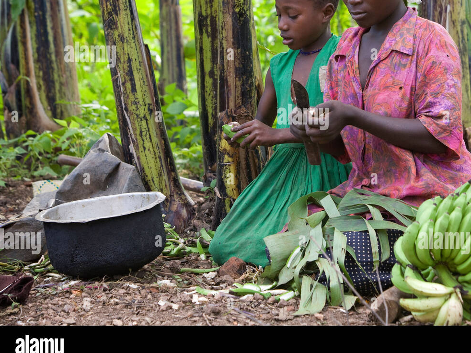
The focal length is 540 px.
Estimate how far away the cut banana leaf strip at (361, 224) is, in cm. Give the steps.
Edges: (327, 225), (402, 225)
True span ≈ 31.3 cm
Span in the image = 402 − 327 = 75 px
Depth = focal length × true span / span in the image = 540 × 31.3 / 75 = 225.4 cm
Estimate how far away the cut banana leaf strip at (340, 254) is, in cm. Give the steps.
Edges: (335, 228), (347, 274)
True span ≈ 19.3 cm
Span in the image = √((347 − 335)² + (274 − 228)²) = 48 px
Depth = focal length × true span / span in the image = 540 × 19.3 / 48 = 217.1 cm
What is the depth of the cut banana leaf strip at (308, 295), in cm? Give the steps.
Edges: (307, 275), (298, 315)
True span ≈ 16.4 cm
Span in the image = √((307 − 298)² + (315 − 275)²) = 41 px
Depth = focal length × true span / span in the image = 540 × 16.4 / 41 = 216.0 cm
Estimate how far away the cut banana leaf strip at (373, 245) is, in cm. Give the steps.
Edges: (367, 219), (377, 267)
True span ≈ 19.2 cm
Span in the image = √((377 − 367)² + (267 − 219)²) = 49 px
Depth = focal length × true span / span in the image = 540 × 19.2 / 49 = 211.6 cm
